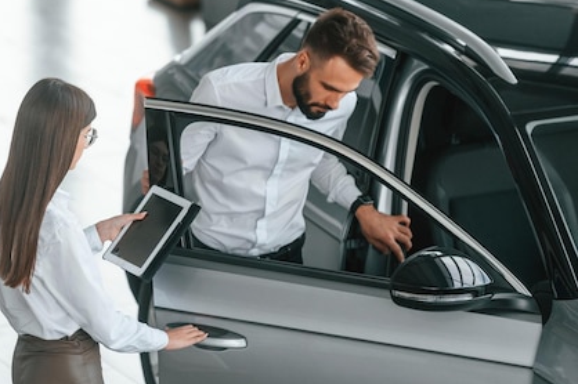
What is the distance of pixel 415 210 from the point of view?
701cm

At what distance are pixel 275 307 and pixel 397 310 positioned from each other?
351mm

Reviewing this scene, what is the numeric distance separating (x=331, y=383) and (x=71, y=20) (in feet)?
35.0

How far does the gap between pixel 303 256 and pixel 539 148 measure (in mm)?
1078

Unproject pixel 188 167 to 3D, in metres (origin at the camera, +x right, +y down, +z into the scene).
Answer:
(-0.29, -0.07, 6.99)

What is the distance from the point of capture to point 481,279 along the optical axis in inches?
239

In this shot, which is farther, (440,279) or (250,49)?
(250,49)

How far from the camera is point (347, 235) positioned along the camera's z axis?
716 cm

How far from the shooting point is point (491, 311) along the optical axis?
20.3 feet

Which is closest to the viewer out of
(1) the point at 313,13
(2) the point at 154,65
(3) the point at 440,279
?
(3) the point at 440,279

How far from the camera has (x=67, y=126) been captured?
599cm

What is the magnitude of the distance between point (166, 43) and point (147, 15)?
1017 mm

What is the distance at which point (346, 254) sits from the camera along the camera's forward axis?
283 inches

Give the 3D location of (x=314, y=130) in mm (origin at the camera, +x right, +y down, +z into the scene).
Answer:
(70, -168, 6705)

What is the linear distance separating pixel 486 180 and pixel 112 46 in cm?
902

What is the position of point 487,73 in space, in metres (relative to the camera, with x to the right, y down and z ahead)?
(0.53, -0.31, 6.55)

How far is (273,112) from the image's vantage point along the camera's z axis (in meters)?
7.02

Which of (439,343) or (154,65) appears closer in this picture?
(439,343)

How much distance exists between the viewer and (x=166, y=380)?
668 centimetres

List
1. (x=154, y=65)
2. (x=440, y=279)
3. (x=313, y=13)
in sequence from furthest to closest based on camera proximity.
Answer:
1. (x=154, y=65)
2. (x=313, y=13)
3. (x=440, y=279)

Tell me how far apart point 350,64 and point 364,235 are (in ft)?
1.92

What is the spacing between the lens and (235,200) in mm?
7024

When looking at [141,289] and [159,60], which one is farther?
[159,60]
